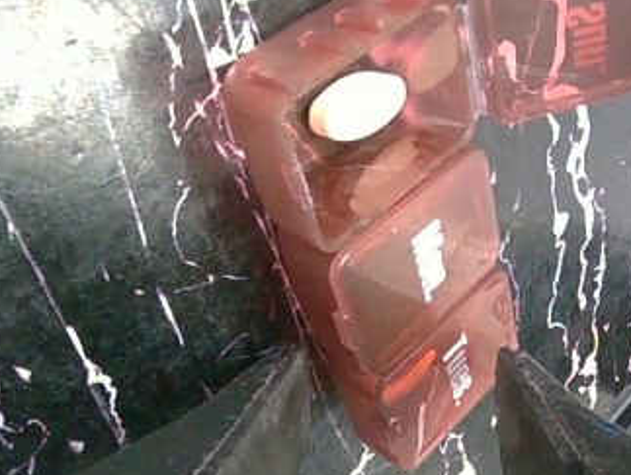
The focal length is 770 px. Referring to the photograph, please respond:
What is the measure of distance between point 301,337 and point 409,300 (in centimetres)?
2.8

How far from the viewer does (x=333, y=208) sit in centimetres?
12.1

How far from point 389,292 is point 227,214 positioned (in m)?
0.03

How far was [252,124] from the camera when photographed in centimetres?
11.5

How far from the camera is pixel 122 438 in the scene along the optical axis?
0.431 feet

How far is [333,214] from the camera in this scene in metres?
0.12

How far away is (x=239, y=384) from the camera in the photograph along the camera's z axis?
119 millimetres

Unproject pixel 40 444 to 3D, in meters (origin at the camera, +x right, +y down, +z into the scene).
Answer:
(-0.042, 0.032, 0.121)

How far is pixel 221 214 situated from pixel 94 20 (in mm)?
37

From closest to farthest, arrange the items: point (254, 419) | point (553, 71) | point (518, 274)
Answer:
point (254, 419)
point (553, 71)
point (518, 274)

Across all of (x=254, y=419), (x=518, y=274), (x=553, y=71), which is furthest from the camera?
(x=518, y=274)

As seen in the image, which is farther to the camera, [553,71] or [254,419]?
[553,71]

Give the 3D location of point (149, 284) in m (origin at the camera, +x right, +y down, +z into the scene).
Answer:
(-0.026, 0.008, 0.125)

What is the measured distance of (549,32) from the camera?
12.1 centimetres

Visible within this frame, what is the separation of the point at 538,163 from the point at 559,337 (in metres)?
0.07

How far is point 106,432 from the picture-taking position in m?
0.13

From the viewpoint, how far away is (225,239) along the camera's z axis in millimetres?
132

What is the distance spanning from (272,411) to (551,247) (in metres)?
0.12

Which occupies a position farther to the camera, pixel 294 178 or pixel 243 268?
pixel 243 268

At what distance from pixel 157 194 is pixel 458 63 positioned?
0.05m

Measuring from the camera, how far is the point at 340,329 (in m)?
0.13

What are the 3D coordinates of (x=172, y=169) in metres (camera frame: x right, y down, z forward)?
(-0.022, -0.010, 0.122)
